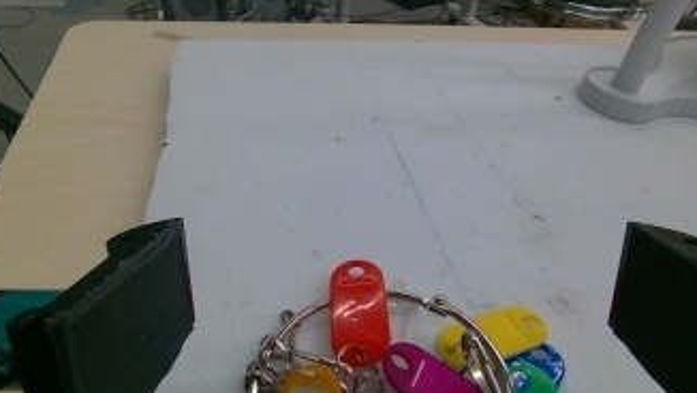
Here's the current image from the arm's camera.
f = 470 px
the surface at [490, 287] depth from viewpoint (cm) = 21
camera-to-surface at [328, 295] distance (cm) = 20
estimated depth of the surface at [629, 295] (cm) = 9
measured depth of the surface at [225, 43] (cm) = 36
